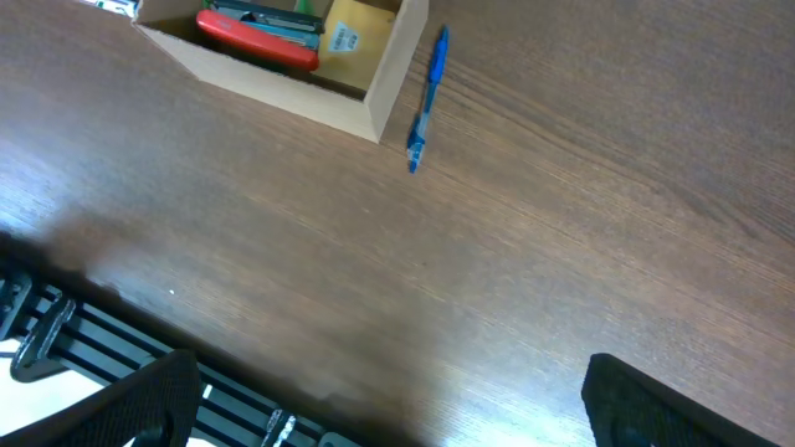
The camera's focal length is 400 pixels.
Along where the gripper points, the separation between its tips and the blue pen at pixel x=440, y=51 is 34.6 cm.
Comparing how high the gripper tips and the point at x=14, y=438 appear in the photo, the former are higher.
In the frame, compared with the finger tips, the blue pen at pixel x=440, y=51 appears higher.
